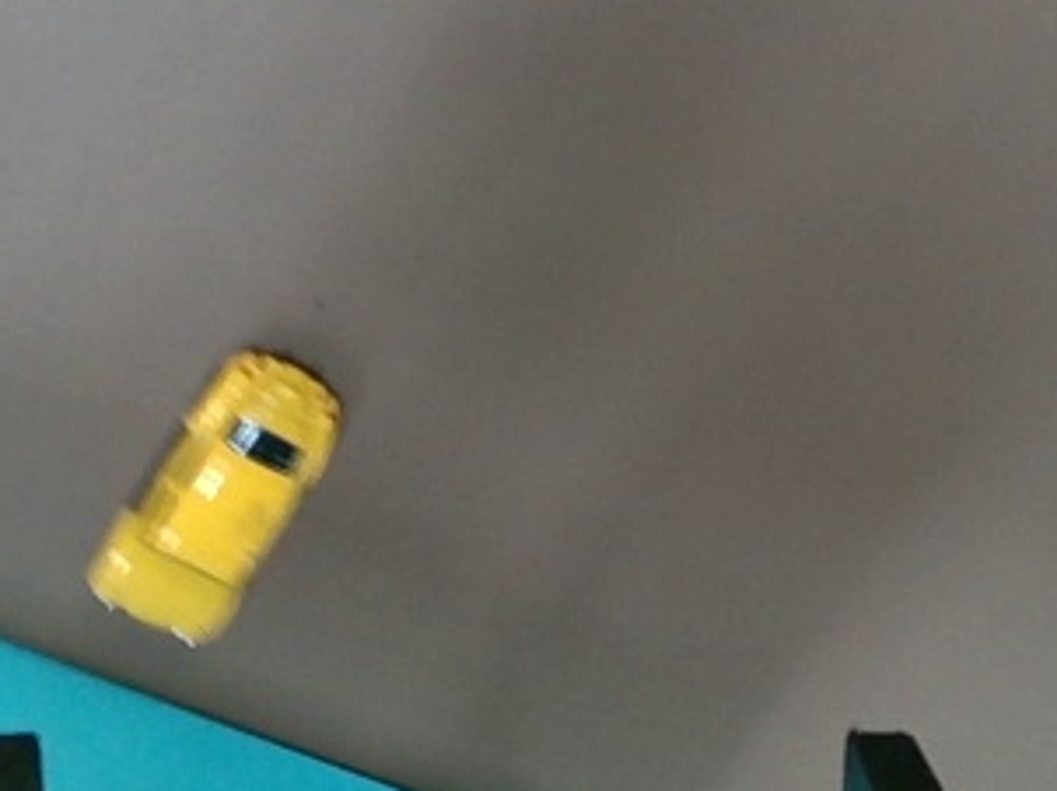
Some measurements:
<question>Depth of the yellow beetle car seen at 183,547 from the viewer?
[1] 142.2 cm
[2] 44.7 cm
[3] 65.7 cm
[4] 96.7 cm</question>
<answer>2</answer>
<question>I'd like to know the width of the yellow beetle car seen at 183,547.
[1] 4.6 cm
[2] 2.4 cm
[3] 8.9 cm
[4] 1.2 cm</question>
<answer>1</answer>
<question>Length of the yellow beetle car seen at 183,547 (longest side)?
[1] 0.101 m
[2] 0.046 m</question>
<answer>1</answer>
